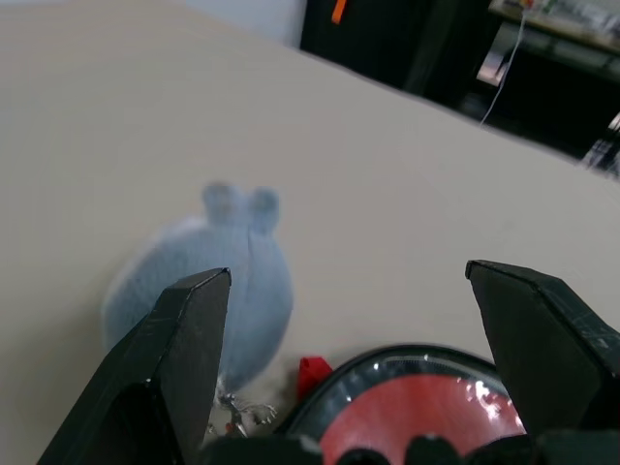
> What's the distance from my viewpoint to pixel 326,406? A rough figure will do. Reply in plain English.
Pixel 326,406 sits about 16 cm away.
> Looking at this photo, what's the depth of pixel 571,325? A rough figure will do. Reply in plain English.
Roughly 7 cm.
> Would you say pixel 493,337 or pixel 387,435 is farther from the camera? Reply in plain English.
Pixel 387,435 is farther.
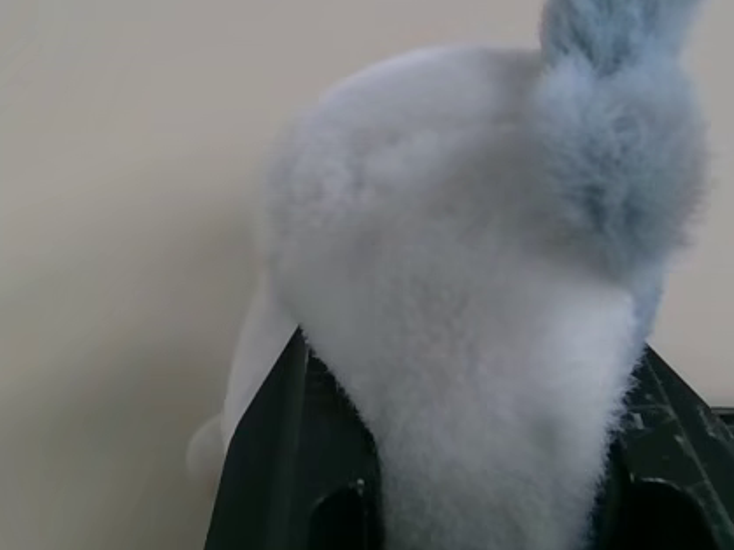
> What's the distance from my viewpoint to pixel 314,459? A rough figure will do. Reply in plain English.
Pixel 314,459 sits about 6 cm away.
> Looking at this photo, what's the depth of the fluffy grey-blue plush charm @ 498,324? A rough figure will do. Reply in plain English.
Roughly 6 cm.
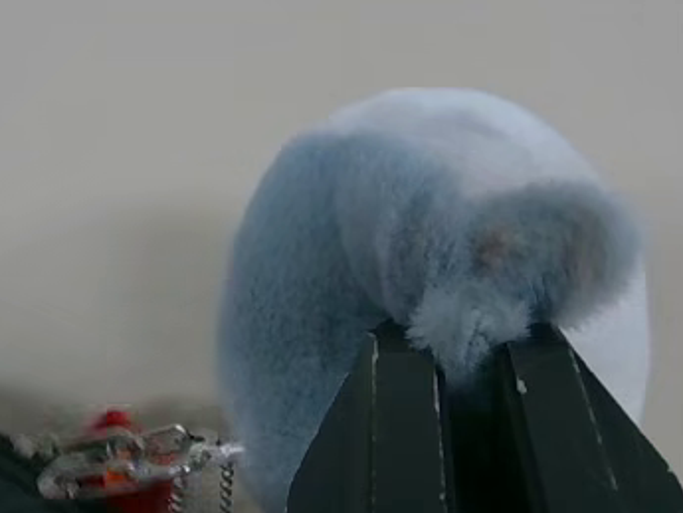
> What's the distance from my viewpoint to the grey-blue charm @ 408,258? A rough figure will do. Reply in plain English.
The grey-blue charm @ 408,258 sits about 8 cm away.
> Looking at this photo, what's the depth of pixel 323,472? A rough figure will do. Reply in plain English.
Roughly 7 cm.
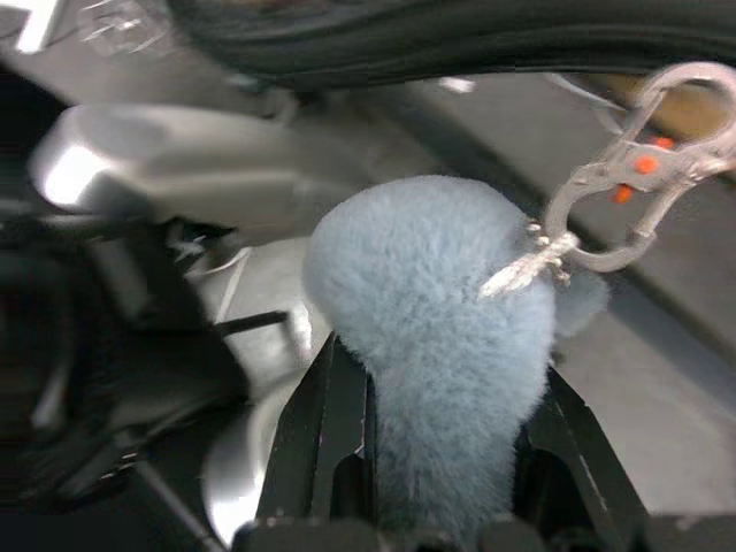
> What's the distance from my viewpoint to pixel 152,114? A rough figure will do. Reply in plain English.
Pixel 152,114 sits about 32 cm away.
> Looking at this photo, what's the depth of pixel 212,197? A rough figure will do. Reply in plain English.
Roughly 33 cm.
